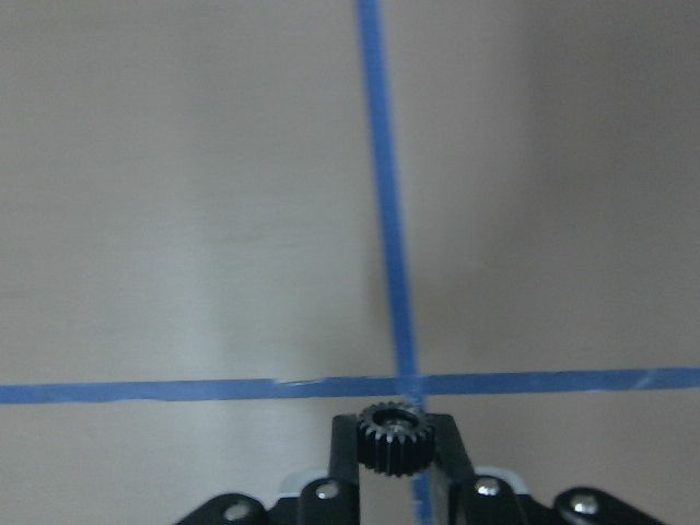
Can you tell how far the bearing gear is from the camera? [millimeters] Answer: 142 millimeters.
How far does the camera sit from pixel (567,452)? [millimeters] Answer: 236 millimeters.
